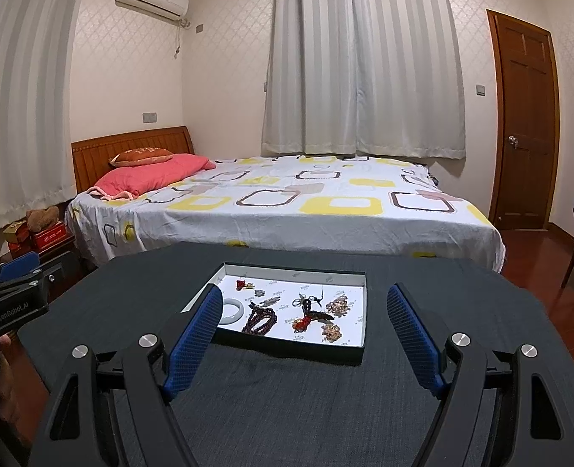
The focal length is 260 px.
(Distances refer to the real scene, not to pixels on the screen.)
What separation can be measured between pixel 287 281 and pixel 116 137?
1793mm

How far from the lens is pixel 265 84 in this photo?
6.557ft

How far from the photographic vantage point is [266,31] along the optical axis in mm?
1792

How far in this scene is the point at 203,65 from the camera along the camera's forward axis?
2055mm

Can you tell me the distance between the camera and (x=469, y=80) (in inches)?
57.18

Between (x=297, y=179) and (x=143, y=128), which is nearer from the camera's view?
(x=297, y=179)

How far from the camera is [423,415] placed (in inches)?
9.46

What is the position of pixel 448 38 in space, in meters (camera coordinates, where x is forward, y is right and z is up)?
(1.322, 1.259, 1.542)

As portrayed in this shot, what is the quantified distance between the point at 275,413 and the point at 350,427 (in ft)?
0.32

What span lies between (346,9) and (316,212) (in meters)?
1.86

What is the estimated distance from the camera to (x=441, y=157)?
5.854ft

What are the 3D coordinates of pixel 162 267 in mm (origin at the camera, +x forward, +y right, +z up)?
(681, -355, -101)

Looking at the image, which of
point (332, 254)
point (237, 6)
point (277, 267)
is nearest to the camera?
point (277, 267)

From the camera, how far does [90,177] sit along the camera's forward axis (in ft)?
4.40

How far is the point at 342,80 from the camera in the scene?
5.670 ft

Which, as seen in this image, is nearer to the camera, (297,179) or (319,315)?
(319,315)

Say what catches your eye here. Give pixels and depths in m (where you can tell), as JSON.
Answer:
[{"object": "wooden door", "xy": [525, 124]}, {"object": "dark cloth table", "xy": [305, 403], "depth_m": 0.294}, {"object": "pale jade bangle", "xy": [234, 309]}, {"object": "white floor", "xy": [360, 277], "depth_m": 0.524}, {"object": "red knotted pendant", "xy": [308, 319], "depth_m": 0.451}, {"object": "small red charm", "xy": [240, 284], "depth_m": 0.561}]

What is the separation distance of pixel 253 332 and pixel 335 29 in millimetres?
2168
